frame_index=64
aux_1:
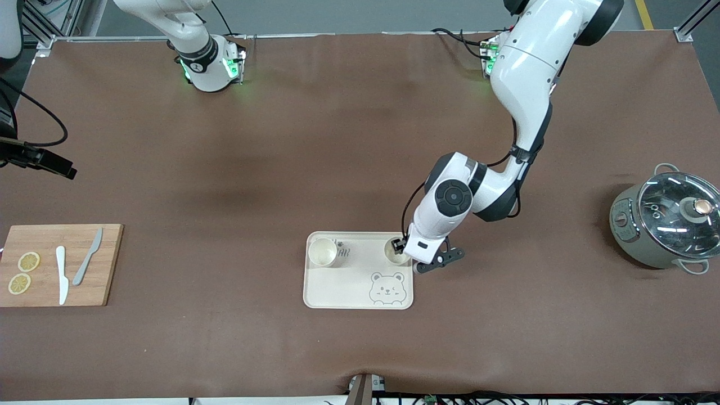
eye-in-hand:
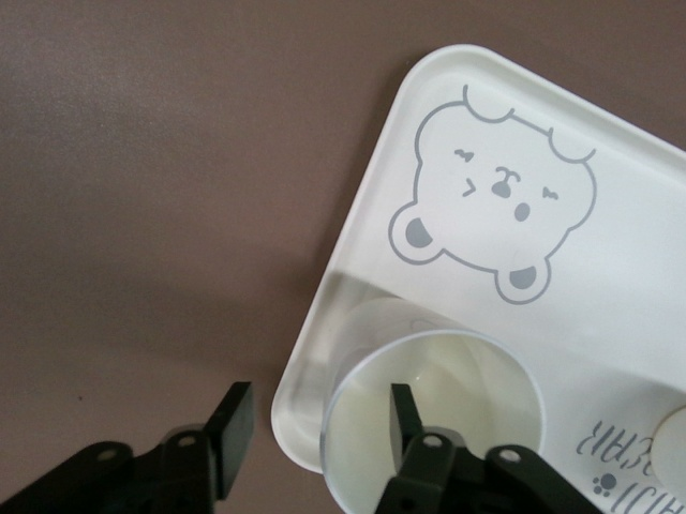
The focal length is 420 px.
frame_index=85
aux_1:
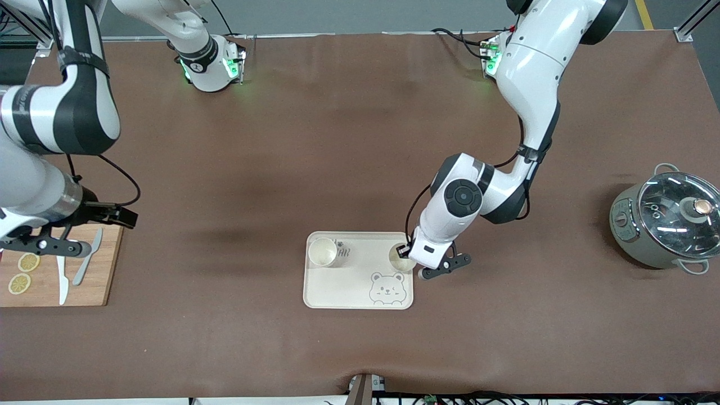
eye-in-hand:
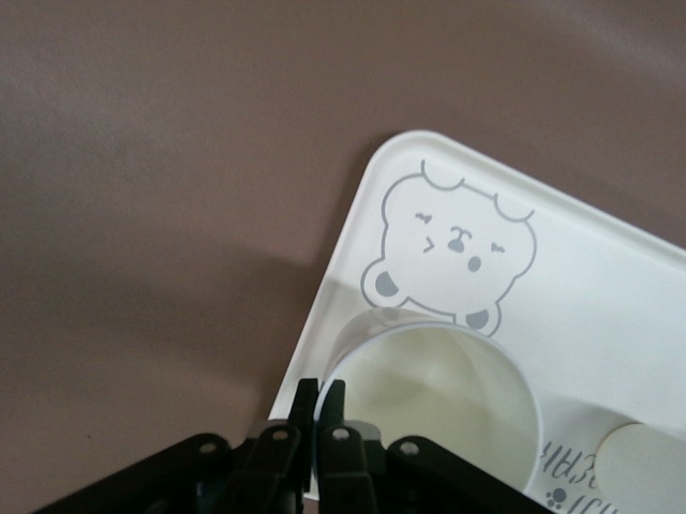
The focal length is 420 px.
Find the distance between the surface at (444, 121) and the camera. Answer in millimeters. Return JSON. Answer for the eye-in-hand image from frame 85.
{"result_mm": 242}
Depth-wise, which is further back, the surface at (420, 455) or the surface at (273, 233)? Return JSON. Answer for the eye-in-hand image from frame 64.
{"result": "surface at (273, 233)"}
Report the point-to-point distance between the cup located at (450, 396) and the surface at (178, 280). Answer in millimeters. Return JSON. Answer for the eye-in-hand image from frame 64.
{"result_mm": 144}
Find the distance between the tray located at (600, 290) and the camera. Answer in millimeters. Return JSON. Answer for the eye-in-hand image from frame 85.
{"result_mm": 269}
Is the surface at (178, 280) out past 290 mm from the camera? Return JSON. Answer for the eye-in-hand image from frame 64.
{"result": false}
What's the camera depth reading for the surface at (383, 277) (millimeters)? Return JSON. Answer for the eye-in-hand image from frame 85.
{"result_mm": 243}
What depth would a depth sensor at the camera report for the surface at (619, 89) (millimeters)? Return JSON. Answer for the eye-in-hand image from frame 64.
{"result_mm": 213}
